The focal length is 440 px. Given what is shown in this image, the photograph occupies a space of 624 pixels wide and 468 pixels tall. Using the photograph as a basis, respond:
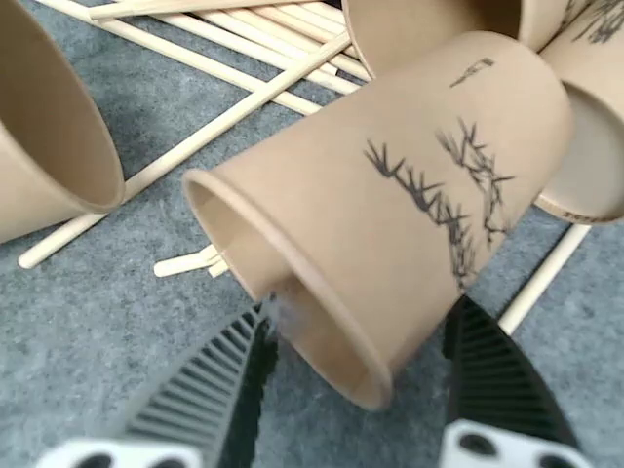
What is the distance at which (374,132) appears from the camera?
96 mm

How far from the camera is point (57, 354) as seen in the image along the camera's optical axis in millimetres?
150

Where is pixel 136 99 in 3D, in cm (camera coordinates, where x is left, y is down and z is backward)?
(7.0, -5.4, -17.6)

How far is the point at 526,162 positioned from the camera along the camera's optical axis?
0.110m

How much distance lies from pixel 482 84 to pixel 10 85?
0.477 feet

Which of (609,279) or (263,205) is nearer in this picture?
(263,205)

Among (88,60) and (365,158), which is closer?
(365,158)

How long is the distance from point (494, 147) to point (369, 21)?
10.3 centimetres

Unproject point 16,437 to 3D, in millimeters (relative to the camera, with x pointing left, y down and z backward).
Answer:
(96, 66, -142)

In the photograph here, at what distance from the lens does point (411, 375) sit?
0.503 feet

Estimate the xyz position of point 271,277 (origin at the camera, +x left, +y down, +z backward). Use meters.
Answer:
(0.012, 0.013, -0.137)

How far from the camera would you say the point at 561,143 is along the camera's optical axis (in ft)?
0.392

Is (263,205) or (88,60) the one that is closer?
(263,205)

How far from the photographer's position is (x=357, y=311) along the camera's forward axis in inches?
3.23

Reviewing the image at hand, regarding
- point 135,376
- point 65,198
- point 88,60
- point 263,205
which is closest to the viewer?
point 263,205

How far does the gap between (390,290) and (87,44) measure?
169mm

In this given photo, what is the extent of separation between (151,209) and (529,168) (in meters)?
0.127

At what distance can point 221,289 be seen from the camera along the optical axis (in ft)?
0.519

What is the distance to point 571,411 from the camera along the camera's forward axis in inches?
6.03

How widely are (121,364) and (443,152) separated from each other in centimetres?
12.4

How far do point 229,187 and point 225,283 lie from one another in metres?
0.082

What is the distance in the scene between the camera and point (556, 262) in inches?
6.57

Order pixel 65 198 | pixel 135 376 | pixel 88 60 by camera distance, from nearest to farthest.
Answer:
pixel 65 198 < pixel 135 376 < pixel 88 60
